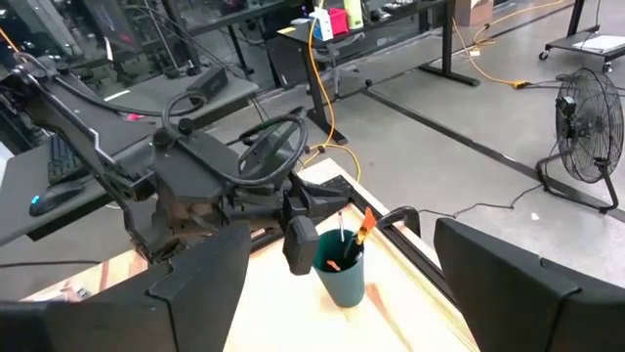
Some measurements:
* **the orange-tipped brush at pixel column 366, row 225 distance from lens:** 41.0 cm
* **range to the dark round cup at pixel column 341, row 274:** 42.7 cm
* **deeper object, the surface at column 33, row 228 vs the surface at column 116, row 154:** the surface at column 33, row 228
